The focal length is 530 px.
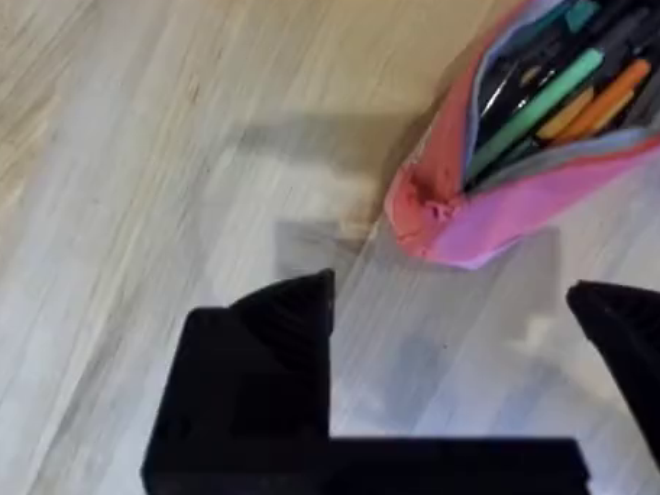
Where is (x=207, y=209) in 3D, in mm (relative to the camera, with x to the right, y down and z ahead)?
(-83, -26, 360)

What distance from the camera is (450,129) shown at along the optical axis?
25.3cm

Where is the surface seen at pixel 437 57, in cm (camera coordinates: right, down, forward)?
(6.9, -12.2, 34.0)

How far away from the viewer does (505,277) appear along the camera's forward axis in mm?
351

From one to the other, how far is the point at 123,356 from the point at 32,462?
4.32 inches

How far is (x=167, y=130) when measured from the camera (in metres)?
0.356

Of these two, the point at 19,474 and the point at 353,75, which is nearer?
the point at 353,75

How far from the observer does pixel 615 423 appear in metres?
0.356

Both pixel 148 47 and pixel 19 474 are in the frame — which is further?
pixel 19 474

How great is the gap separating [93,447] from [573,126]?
38.9 cm

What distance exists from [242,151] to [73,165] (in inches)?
4.64

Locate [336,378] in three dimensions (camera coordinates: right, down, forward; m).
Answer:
(0.005, 0.091, 0.366)

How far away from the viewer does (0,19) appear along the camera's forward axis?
35.6 cm

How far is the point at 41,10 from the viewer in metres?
0.353

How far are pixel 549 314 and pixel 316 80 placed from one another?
21.9 centimetres

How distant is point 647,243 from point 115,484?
408mm

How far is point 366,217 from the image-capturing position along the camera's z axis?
354 mm

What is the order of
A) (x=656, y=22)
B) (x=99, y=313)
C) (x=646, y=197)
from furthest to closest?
1. (x=99, y=313)
2. (x=646, y=197)
3. (x=656, y=22)

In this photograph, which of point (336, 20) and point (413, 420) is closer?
point (336, 20)

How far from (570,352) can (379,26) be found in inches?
9.81

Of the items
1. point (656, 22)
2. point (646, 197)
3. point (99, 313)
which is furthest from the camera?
point (99, 313)

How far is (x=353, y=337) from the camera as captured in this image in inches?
14.27

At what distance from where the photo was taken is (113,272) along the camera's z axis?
370mm
